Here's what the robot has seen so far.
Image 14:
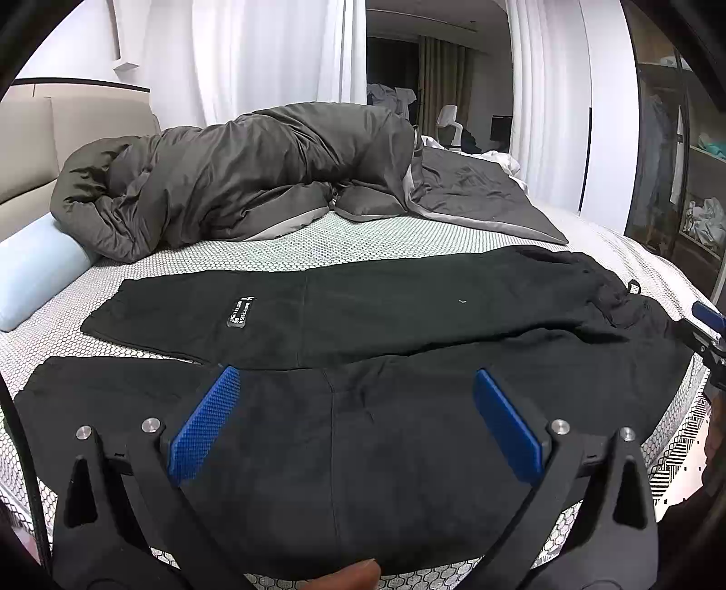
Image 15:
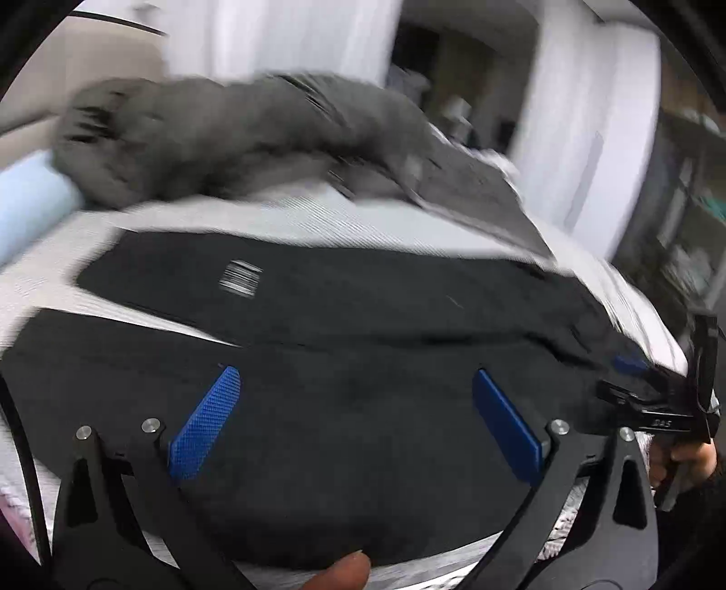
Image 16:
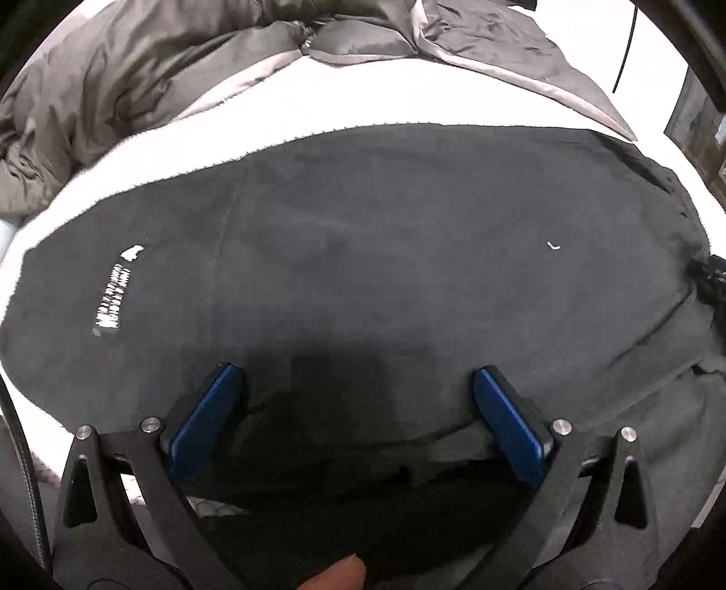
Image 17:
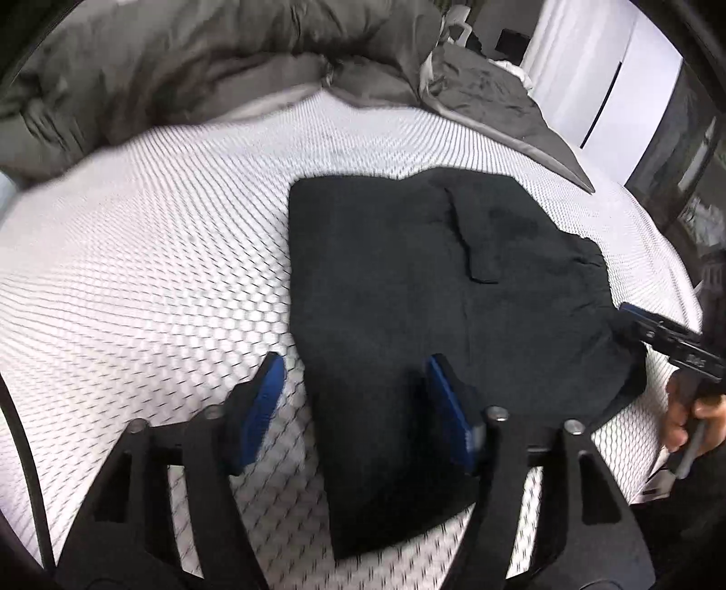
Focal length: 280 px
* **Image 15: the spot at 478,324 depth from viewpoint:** 31.1 cm.
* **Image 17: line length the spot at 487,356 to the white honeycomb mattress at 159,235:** 27.0 cm.
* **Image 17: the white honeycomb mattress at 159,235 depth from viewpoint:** 19.7 cm.
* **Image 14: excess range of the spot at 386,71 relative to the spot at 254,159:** 238.2 cm.
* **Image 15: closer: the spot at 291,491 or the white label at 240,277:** The spot at 291,491.
